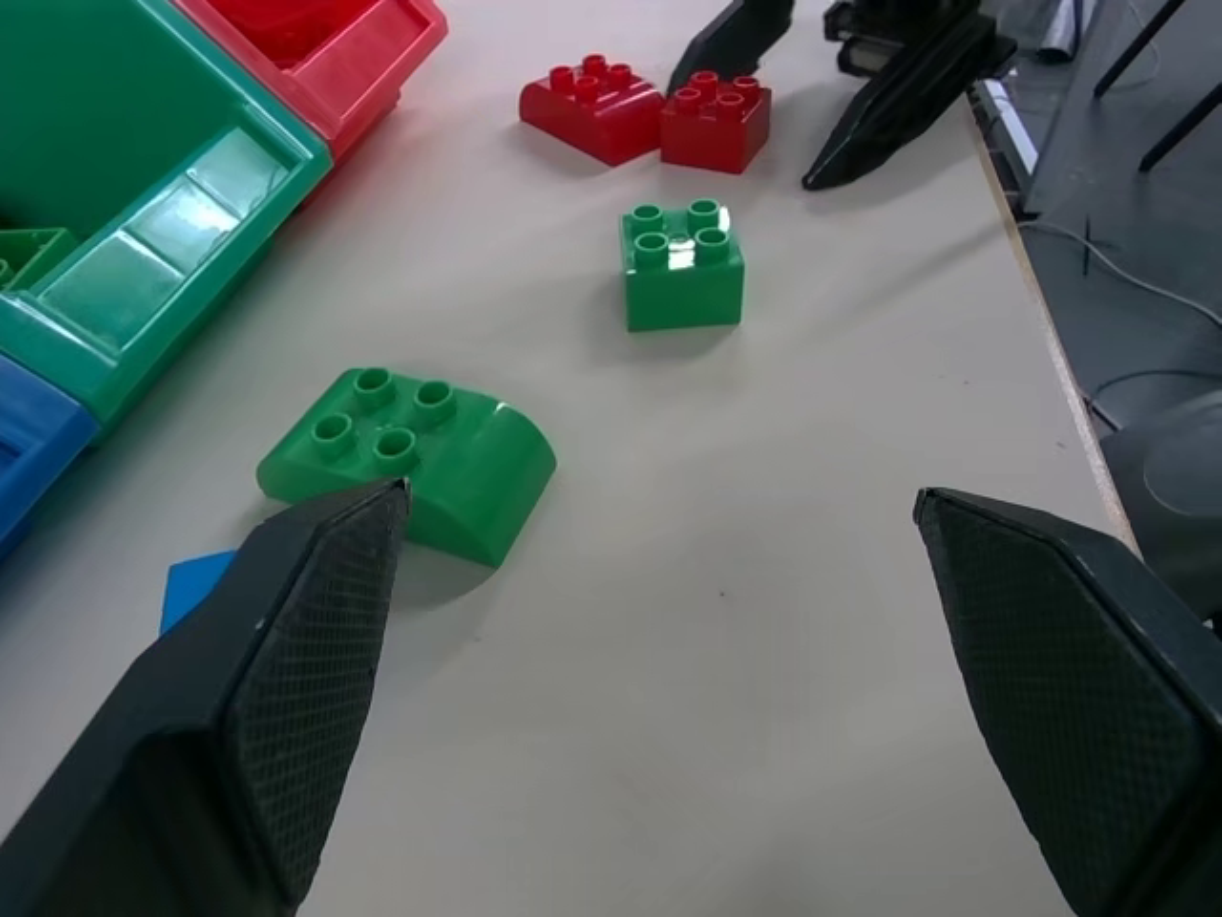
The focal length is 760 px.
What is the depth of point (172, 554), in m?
0.166
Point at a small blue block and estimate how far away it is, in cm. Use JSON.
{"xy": [193, 577], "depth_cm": 12.7}
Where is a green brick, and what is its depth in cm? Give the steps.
Location: (684, 266)
Edges: (623, 269), (742, 260)
Size in pixels = sqrt((742 - 623)^2 + (269 - 260)^2) = 119 px
Real size: about 3.1 cm
Distance from the camera = focal length * real size / size in pixels = 760 * 3.1 / 119 = 19.8 cm
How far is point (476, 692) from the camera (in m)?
0.134
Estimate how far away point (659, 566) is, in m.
0.148
